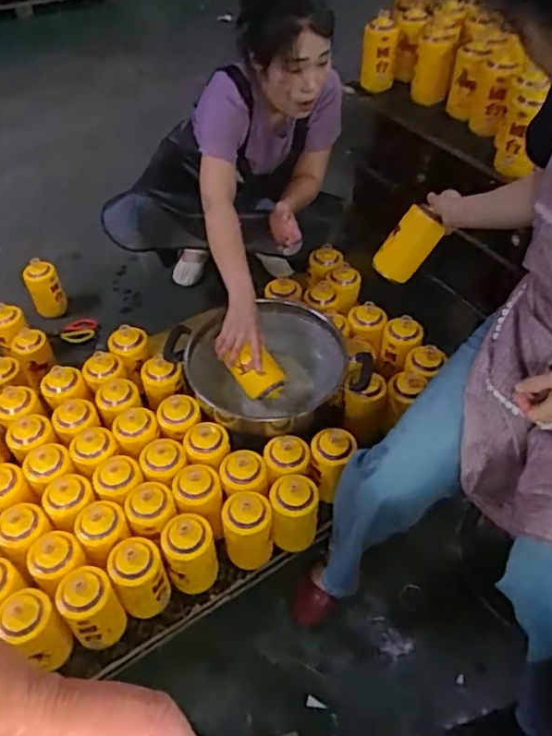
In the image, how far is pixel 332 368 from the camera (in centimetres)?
141.0

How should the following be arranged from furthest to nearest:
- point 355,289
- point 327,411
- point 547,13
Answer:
1. point 355,289
2. point 327,411
3. point 547,13

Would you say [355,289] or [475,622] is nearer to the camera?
[475,622]

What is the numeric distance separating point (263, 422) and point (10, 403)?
535 mm

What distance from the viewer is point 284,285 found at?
5.019 ft

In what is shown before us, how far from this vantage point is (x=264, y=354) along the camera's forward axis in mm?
1287

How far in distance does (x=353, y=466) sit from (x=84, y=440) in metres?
0.539

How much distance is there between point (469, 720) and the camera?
109.8 cm

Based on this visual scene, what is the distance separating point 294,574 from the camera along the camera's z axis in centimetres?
130.6

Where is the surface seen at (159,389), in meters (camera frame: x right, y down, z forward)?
(-0.255, 0.046, 1.332)

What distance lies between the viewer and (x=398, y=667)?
3.989 ft

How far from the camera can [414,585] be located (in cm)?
127.5

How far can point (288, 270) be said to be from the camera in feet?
6.327

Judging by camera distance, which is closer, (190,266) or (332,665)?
(332,665)

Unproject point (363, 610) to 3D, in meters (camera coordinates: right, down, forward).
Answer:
(0.176, 0.487, 1.230)

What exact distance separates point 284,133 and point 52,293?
0.847 meters

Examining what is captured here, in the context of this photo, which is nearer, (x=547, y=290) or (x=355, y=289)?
(x=547, y=290)

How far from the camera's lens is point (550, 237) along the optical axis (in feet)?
2.598

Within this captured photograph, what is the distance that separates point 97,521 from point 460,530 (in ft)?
2.431

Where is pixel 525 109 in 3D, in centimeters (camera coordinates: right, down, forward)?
(54.5, -56.6, 133.8)

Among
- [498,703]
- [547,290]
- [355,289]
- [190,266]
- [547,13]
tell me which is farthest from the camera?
[190,266]

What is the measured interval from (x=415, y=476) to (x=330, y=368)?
0.511 meters

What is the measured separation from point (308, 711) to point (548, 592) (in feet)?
1.965
